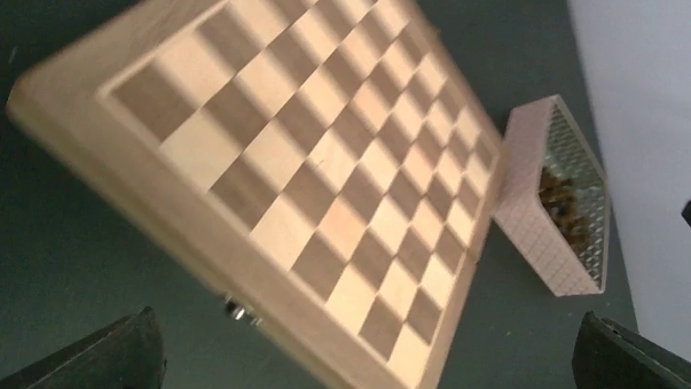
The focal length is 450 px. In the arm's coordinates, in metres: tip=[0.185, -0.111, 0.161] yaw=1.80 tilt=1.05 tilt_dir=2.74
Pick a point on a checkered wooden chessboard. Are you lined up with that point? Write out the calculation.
Checkered wooden chessboard: at (303, 109)
Where the gripper would land if lowered straight down: (140, 336)
Error right in the image ≈ 0.072 m
Error up in the image ≈ 0.131 m
Image right, in the arm's axes = (cos(yaw), sin(yaw)) = (cos(1.80), sin(1.80)) = (-0.227, 0.974)
Image up, in the arm's axes = (-sin(yaw), cos(yaw)) = (-0.974, -0.227)
Move = error right * image right + error up * image up = 0.072 * (-0.227, 0.974) + 0.131 * (-0.974, -0.227) = (-0.144, 0.040) m
New position = tip + move = (0.185, -0.111) + (-0.144, 0.040) = (0.041, -0.071) m
Length of the move = sqrt((-0.144)^2 + 0.040^2) = 0.149 m
Lined up (within 0.02 m)? 0.149 >= 0.02, so no
